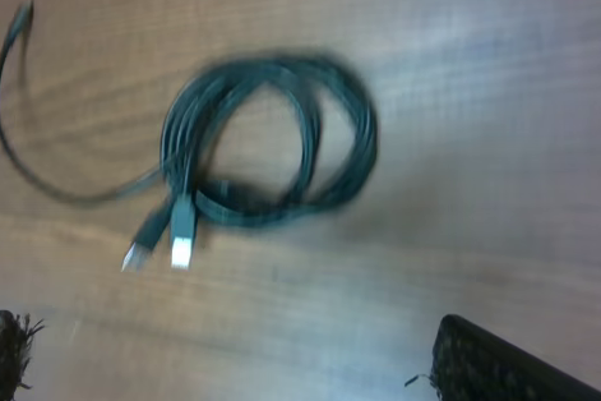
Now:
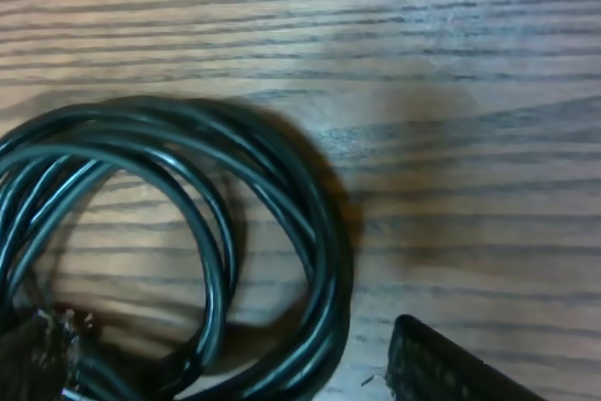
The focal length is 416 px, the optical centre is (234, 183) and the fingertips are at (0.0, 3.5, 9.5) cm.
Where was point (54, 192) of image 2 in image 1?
[220, 103]
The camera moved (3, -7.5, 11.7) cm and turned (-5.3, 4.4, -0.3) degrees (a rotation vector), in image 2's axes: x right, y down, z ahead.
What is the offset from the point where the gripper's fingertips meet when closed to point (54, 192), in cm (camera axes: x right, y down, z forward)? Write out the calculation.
In image 1: (220, 103)
Lens distortion: small
Corrected for the turn = (220, 103) rotated by (5.3, -4.4, 0.3) degrees = (188, 62)
Shift in x = 188 - 54 = 134 px
Pixels from centre = 188 - 234 = -46 px
Depth = (focal length × move right - pixels from centre × move ahead) / shift = (416 × 3 - (-46) × 11.7) / 134 = (1248 - (-538.2)) / 134 = 1786.2 / 134 = 13.3 cm
Right of the camera = (x - centre x) × depth / focal length = (54 - 234) × 13.3 / 416 = -5.8 cm
Down from the camera = (y - centre y) × depth / focal length = (192 - 183) × 13.3 / 416 = 0.3 cm
From the fingertips = (right, down, depth) - fingertips = (-5.8, 0.3, 13.3) - (0.0, 3.5, 9.5) = (-5.8, -3.2, 3.8) cm
Is that point where the fingertips would close? no
